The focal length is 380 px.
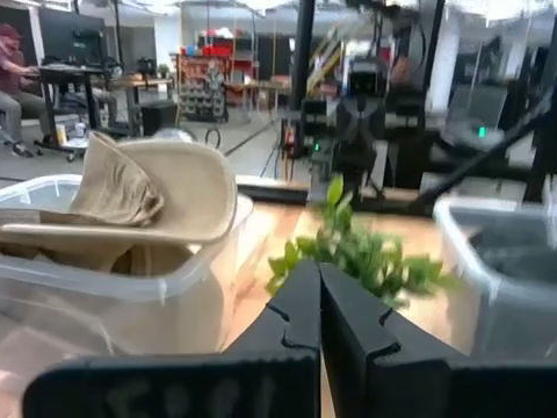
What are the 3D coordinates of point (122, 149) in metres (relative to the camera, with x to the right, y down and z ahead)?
(-0.163, -0.063, 0.397)

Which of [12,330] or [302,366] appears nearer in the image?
[302,366]

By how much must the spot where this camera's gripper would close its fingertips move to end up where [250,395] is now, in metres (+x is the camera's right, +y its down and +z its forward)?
(-0.016, -0.002, -0.073)

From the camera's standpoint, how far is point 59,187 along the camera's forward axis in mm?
451

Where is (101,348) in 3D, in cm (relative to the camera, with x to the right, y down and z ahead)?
(-14.0, 11.1, 29.8)

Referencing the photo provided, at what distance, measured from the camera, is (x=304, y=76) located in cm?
88.8

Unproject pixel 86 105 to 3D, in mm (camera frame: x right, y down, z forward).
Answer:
(-2040, -1105, 4030)

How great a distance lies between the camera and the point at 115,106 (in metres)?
4.066

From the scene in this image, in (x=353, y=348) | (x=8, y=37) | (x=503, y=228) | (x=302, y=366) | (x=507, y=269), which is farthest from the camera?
(x=8, y=37)

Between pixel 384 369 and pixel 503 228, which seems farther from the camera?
pixel 503 228

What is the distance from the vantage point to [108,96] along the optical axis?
4.016 meters

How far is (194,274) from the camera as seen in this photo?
26.8cm

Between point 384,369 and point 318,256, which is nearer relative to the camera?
point 384,369

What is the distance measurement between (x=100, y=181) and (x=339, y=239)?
0.260m

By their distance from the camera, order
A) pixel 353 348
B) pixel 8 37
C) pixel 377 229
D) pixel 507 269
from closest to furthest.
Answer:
1. pixel 353 348
2. pixel 507 269
3. pixel 377 229
4. pixel 8 37

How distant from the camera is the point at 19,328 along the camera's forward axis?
0.309m

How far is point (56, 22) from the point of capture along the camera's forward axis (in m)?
3.954

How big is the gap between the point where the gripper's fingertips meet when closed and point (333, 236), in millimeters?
245

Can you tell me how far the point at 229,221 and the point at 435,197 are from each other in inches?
25.81

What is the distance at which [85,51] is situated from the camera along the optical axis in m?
3.905

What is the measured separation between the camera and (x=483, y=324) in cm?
29.2

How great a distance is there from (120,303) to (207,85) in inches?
172.32

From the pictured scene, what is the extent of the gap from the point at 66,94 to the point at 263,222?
4.101m

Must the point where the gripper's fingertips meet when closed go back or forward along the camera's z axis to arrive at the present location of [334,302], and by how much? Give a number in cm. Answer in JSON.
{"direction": "back", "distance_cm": 2.9}

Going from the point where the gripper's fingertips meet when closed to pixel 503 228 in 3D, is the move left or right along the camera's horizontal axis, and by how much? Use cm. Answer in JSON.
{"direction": "right", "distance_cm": 23.2}

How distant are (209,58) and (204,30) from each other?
304 mm

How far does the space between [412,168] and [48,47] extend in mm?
4347
